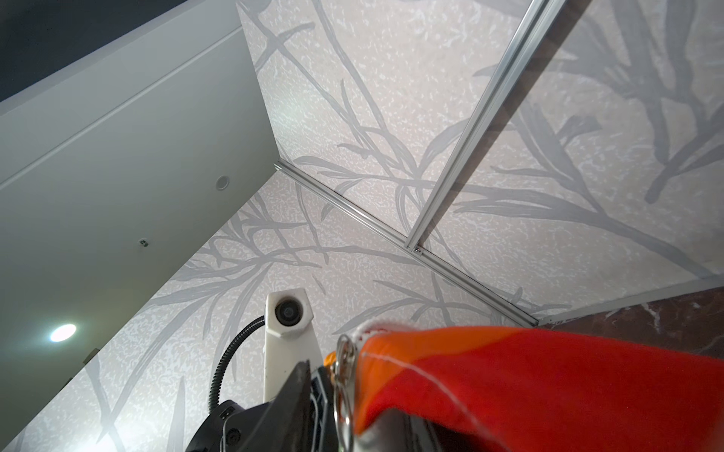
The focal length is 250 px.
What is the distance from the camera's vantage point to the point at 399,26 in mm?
398

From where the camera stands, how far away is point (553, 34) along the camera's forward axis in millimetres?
303

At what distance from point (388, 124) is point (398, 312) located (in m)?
0.49

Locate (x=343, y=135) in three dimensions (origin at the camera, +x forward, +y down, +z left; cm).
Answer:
(65.3, -22.1, 2.4)

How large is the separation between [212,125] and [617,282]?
221.3cm

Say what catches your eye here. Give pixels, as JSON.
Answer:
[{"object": "metal zipper pull ring", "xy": [344, 376]}]

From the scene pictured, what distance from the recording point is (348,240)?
840mm

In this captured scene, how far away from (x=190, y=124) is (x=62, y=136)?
0.63 meters

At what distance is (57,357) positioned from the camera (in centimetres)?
171.2

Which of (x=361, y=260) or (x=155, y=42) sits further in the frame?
(x=155, y=42)

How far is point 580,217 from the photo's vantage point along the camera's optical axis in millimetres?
440

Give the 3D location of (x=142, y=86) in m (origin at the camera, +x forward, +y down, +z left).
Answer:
(1.395, -0.725, 1.151)

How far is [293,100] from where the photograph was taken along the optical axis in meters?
0.66

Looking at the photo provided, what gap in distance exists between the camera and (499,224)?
22.05 inches

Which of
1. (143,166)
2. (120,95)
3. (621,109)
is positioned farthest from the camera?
(143,166)

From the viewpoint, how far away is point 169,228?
1.97 m

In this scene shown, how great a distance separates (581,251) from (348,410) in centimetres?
58.5

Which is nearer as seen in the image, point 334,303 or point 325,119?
point 325,119
